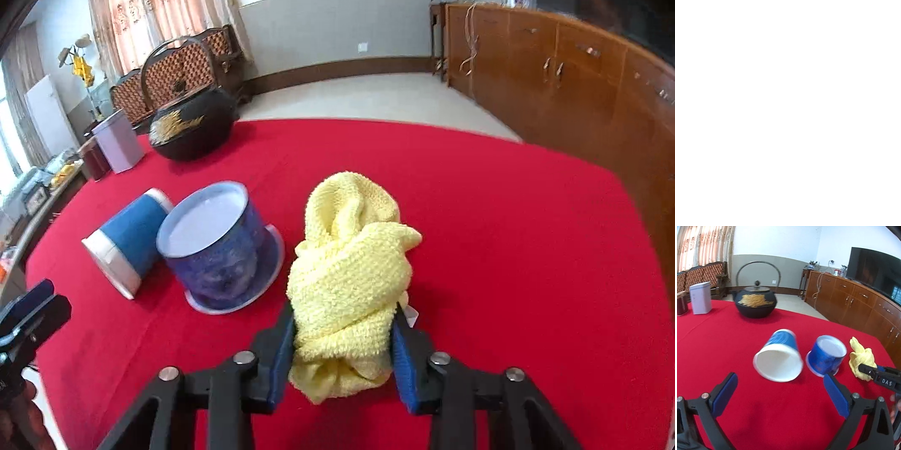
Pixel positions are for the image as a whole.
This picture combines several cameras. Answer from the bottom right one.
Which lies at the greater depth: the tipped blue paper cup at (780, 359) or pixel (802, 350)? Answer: pixel (802, 350)
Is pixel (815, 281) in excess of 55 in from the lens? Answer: yes
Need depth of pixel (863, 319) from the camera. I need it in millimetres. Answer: 1069 mm
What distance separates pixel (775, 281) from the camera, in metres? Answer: 2.27 m
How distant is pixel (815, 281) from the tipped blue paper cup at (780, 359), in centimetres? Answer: 211 cm
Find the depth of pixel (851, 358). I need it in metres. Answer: 0.22 m
